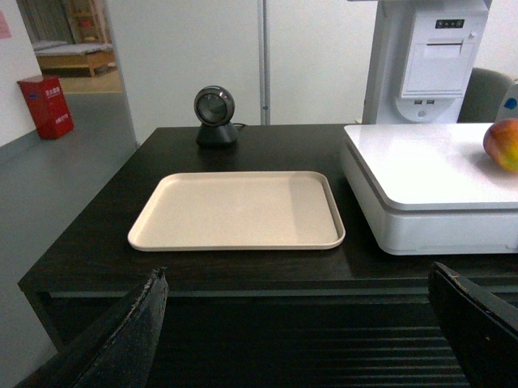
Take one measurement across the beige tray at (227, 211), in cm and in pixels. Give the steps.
Physical span ≈ 30.1 cm
Edges: (141, 212), (336, 210)
Span in the image = √((336 − 141)² + (212 − 210)²) = 195 px
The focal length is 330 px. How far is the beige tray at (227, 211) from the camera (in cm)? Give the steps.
Depth = focal length × physical span / span in the image = 330 × 30.1 / 195 = 50.9 cm
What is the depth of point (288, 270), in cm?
40.5
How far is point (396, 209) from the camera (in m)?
0.38
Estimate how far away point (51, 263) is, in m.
0.42
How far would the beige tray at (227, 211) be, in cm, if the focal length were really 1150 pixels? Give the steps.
Depth = focal length × physical span / span in the image = 1150 × 30.1 / 195 = 177.5 cm
